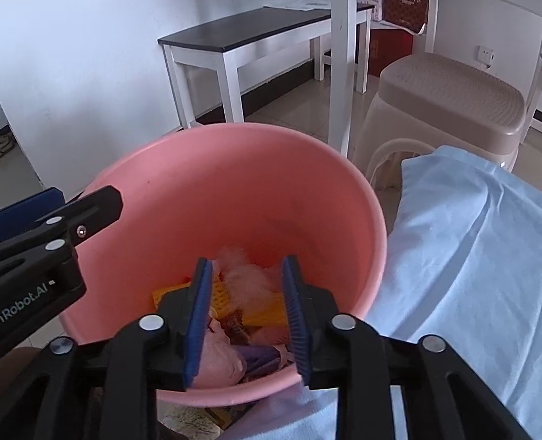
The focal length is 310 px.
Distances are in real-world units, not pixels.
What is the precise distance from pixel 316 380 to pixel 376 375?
0.056ft

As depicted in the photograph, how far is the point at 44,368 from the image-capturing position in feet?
0.17

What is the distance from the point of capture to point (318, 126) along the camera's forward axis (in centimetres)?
123.0

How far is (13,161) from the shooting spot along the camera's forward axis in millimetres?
1204

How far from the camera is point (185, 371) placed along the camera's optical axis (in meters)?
0.07

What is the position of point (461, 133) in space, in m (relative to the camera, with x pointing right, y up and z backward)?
(0.288, 0.119, -0.379)

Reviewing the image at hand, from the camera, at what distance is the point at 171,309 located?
3.47 inches

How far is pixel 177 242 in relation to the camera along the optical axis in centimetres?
31.7

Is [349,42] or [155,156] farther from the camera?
[349,42]

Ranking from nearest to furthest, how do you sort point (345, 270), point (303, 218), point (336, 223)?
point (345, 270) < point (336, 223) < point (303, 218)

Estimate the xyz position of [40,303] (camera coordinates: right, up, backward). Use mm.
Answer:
(-69, -28, -71)

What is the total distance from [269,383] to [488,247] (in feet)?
0.65

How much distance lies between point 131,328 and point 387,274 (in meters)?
0.16

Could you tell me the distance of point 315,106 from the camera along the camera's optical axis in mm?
1342

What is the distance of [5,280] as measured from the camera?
6.0cm

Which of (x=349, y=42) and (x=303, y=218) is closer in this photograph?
(x=303, y=218)

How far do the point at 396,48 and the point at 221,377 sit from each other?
1.64m

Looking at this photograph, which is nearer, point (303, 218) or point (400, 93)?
point (303, 218)

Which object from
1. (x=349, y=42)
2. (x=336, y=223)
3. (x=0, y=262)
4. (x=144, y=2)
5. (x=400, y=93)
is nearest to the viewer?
(x=0, y=262)

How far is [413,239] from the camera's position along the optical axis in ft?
0.67

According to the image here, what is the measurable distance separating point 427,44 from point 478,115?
3.949 ft

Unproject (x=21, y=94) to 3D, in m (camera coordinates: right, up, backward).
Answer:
(-0.649, 0.309, -0.544)

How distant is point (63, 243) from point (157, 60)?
947 mm
